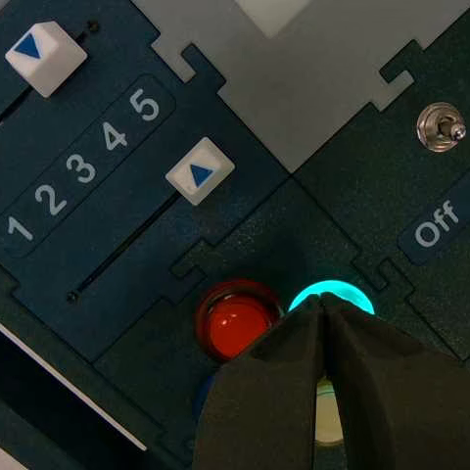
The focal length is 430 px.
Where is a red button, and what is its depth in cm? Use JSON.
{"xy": [237, 313], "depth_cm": 14.5}
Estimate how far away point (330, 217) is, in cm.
15.0
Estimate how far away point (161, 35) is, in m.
0.135
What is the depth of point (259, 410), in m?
0.071
